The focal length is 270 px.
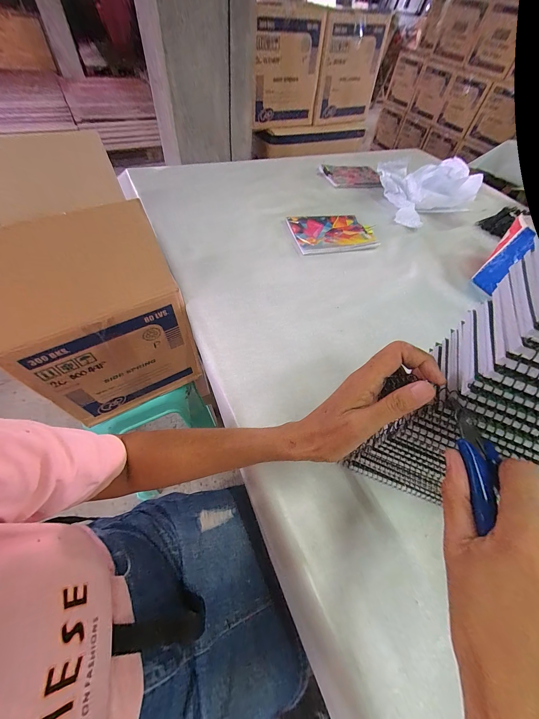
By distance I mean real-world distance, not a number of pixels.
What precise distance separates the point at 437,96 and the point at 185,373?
2.007 metres

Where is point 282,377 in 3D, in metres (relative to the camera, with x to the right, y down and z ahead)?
(0.021, 0.030, 0.436)

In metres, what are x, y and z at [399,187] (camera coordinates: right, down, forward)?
(0.343, -0.456, 0.707)

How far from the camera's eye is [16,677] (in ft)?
0.544

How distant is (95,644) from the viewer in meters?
0.214

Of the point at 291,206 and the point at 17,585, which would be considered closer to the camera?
the point at 17,585

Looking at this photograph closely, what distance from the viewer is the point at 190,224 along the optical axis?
63.9cm

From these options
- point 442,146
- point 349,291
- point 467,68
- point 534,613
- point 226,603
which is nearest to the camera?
point 534,613

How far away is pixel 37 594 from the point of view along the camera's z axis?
19.1cm

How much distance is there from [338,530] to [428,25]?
7.778 feet

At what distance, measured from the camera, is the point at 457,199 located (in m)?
0.729

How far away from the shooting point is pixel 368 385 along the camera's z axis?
0.224m

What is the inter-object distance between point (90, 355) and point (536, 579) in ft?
1.808

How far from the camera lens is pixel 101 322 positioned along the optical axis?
1.377 feet

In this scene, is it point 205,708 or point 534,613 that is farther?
point 205,708

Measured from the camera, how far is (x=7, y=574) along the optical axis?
0.180 metres

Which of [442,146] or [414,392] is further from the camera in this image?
[442,146]

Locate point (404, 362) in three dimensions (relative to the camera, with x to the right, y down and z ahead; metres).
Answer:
(0.110, 0.002, 0.216)

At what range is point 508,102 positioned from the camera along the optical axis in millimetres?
1247

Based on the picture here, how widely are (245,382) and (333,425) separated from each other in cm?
21.4

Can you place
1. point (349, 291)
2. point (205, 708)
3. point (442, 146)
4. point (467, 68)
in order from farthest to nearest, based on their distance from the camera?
1. point (442, 146)
2. point (467, 68)
3. point (349, 291)
4. point (205, 708)

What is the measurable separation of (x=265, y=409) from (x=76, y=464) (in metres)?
0.231

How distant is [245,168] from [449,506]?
0.952 meters
